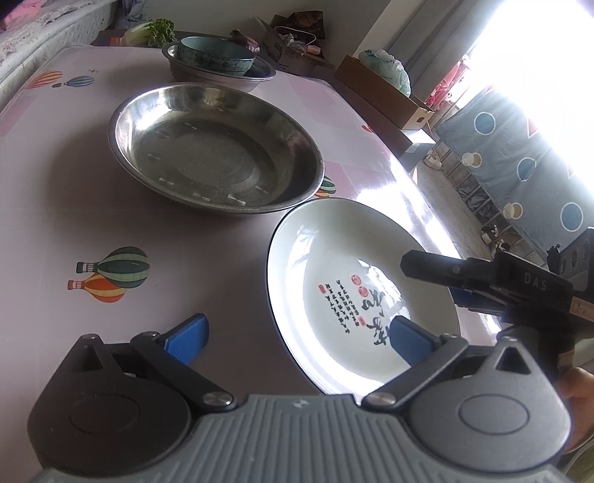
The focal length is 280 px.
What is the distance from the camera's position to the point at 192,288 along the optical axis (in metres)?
0.17

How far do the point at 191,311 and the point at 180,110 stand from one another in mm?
212

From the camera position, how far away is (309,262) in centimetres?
19.8

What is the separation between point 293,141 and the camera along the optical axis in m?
0.28

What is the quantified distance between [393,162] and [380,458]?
0.47 meters

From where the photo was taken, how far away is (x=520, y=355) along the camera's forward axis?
2.61 inches

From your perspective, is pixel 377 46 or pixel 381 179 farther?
pixel 377 46

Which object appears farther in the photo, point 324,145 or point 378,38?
point 378,38

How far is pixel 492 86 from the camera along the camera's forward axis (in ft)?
5.44

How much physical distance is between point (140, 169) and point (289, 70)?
168.9 cm

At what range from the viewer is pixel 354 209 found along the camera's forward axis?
225 millimetres

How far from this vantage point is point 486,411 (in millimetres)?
47

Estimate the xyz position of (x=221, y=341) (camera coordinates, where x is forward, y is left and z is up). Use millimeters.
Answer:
(159, 47, -54)

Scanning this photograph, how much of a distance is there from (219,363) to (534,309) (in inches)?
8.04

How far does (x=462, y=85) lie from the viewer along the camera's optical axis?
1.99 metres

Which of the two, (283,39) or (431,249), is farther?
(283,39)

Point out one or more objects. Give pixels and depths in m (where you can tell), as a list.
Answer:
- white ceramic plate (334,268): 0.209 m
- glossy pink counter (56,208)
- pale blue-green patterned bowl (215,56): 0.276 m

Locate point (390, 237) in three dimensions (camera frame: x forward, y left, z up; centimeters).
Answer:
(23.0, -7.8, 1.4)
